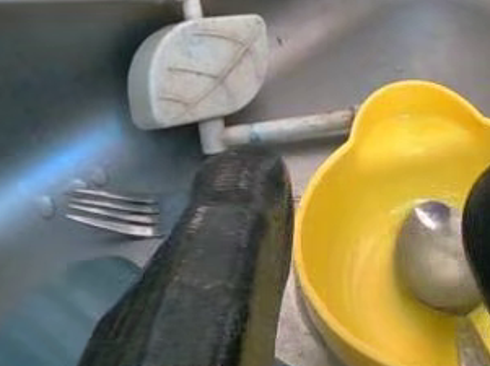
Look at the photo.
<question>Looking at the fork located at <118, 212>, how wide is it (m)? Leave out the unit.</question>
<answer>0.018</answer>
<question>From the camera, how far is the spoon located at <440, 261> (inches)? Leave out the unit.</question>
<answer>9.6</answer>
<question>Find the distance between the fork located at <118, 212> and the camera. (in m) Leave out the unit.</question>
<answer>0.295</answer>
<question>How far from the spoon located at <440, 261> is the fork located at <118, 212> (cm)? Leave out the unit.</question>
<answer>14.7</answer>
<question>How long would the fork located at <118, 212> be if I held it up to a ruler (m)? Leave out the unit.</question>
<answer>0.044</answer>
